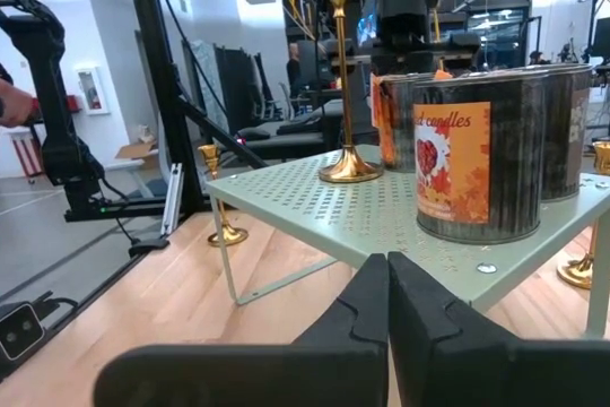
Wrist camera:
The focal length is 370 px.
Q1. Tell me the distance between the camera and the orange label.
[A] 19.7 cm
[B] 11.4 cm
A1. [A] 19.7 cm

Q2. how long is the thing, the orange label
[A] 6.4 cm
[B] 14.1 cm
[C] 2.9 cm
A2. [A] 6.4 cm

